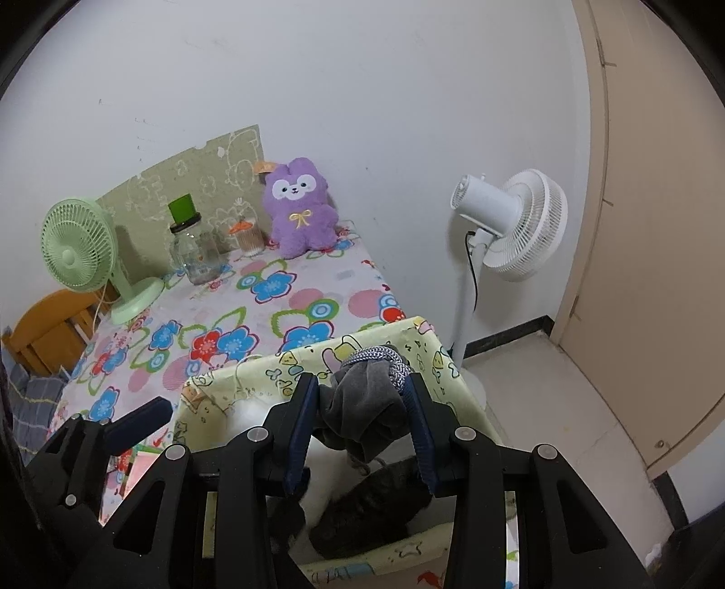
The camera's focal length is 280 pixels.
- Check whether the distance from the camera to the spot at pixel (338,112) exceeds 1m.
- no
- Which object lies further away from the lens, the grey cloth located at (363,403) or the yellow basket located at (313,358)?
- the yellow basket
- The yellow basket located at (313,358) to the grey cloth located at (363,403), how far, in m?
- 0.102m
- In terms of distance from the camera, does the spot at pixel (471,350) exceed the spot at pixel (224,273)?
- yes
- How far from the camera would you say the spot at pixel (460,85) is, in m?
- 0.507m
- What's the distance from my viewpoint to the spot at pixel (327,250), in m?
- 0.545m
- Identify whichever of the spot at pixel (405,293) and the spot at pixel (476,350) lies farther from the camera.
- the spot at pixel (476,350)
